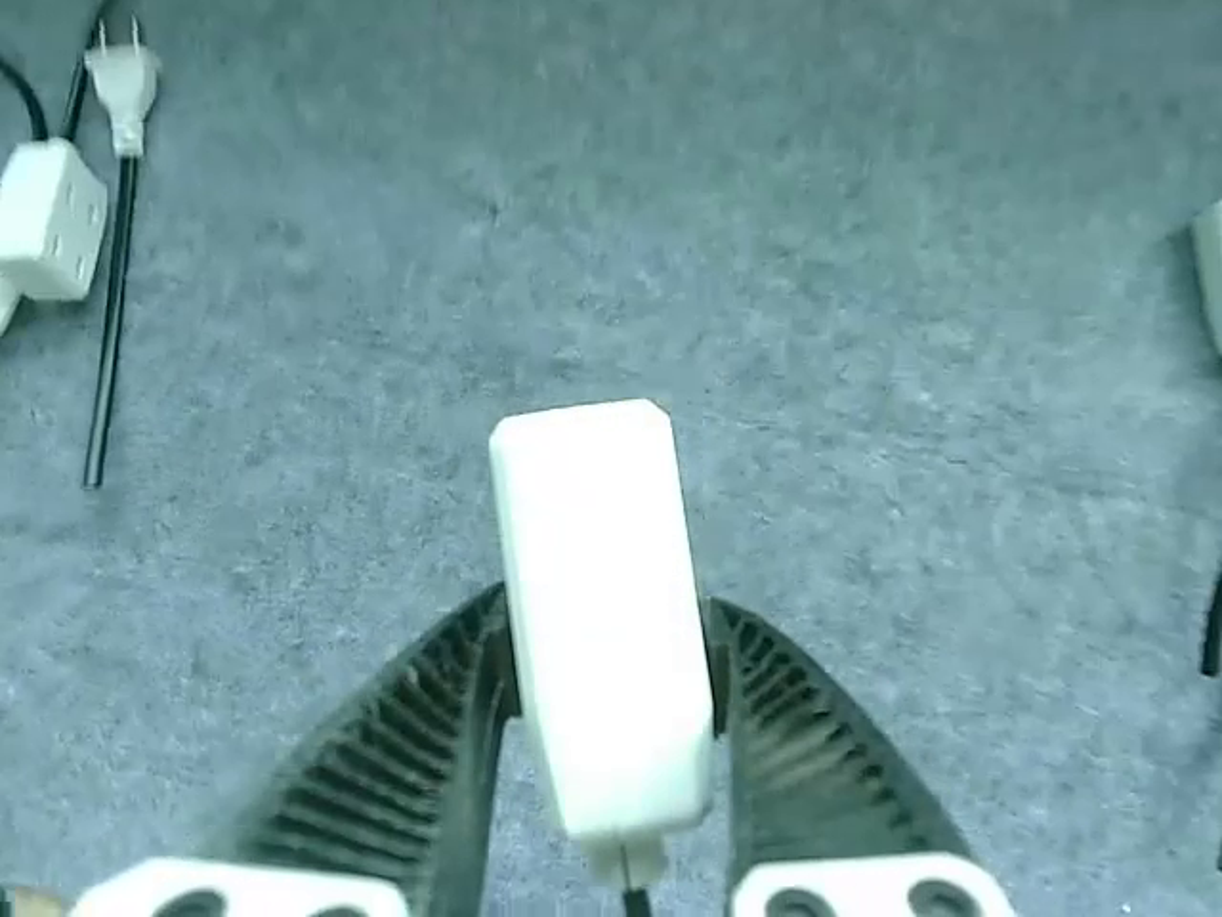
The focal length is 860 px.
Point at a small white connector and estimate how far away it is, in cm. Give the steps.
Pixel: (125, 67)
Edges: (100, 98), (155, 80)
Apparent size = sqrt((155 - 100)**2 + (98 - 80)**2) = 58 px
Actual size ~ 2.0 cm
Distance from the camera = focal length * actual size / apparent size = 860 * 2.0 / 58 = 29.7 cm
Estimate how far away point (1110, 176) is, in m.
0.293
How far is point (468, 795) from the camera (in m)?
0.090
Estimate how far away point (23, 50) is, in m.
0.324
